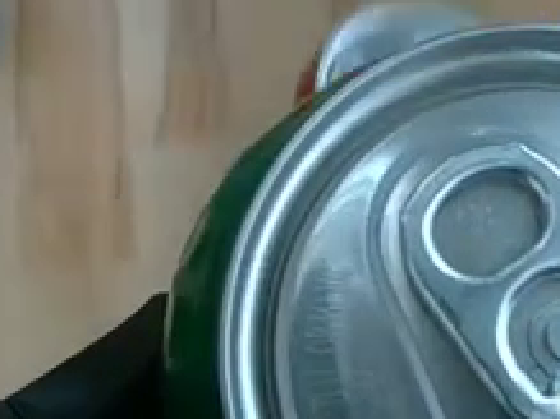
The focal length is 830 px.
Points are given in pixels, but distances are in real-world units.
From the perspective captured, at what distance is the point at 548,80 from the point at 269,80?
299mm

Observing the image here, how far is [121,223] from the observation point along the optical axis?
33.8cm

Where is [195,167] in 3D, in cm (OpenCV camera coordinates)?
(-3.3, -1.7, 34.7)

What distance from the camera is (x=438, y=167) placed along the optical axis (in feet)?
0.211

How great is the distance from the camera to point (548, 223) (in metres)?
0.062

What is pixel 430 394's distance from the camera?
2.34 inches

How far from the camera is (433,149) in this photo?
65 millimetres

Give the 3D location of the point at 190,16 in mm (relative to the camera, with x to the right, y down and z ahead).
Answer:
(-38, -85, 374)

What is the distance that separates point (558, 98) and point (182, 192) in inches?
11.11

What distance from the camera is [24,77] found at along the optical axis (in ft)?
1.187

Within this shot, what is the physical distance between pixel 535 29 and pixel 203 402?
1.59 inches

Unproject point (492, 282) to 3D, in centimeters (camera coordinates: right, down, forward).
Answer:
(1.6, 0.5, 6.0)

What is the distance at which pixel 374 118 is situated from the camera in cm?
6.6

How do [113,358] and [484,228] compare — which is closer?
[484,228]

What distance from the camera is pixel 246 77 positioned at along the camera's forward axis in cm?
36.2

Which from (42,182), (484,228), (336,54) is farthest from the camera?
(42,182)

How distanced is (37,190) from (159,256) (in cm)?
5.6

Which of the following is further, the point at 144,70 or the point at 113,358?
the point at 144,70

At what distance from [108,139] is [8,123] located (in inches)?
1.56

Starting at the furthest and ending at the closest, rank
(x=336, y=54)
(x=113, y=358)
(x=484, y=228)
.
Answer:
(x=336, y=54) → (x=113, y=358) → (x=484, y=228)

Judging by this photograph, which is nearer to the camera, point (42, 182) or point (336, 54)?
point (336, 54)

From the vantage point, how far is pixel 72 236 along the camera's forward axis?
0.336 metres
